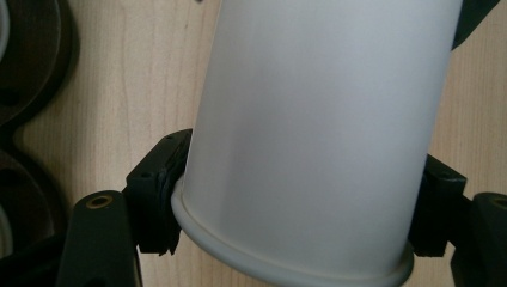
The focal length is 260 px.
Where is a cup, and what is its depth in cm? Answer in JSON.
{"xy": [311, 130], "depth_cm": 4.8}
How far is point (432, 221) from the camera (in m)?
0.06
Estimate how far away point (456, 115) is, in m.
0.16
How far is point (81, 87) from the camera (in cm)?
13.6
